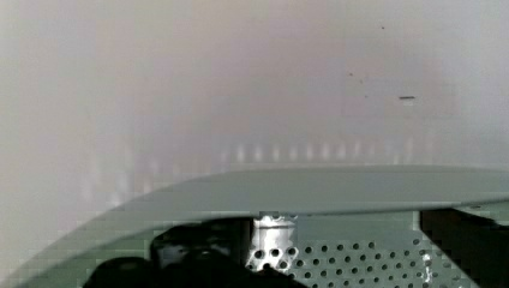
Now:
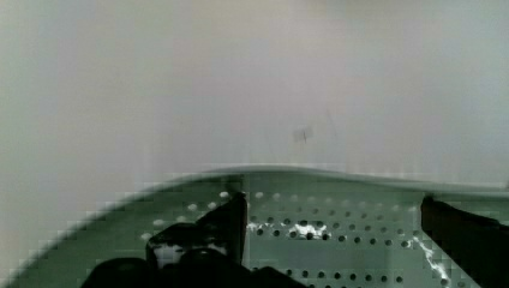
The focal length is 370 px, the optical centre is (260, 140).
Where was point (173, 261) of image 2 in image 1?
on the gripper
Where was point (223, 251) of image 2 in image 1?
on the gripper
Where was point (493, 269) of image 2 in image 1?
on the gripper
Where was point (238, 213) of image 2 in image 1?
on the gripper
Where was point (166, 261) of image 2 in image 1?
on the gripper
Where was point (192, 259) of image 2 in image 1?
on the gripper
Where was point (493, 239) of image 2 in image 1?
on the gripper
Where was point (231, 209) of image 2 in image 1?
on the gripper
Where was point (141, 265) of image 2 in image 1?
on the gripper
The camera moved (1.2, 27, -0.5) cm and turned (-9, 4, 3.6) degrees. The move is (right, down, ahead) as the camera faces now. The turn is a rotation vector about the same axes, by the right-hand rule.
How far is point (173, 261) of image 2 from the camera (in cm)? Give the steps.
In image 1: it moves with the camera, so can't triangulate
Depth ≈ 10.4 cm
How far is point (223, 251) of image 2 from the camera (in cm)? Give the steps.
In image 1: it moves with the camera, so can't triangulate
Depth ≈ 10.8 cm
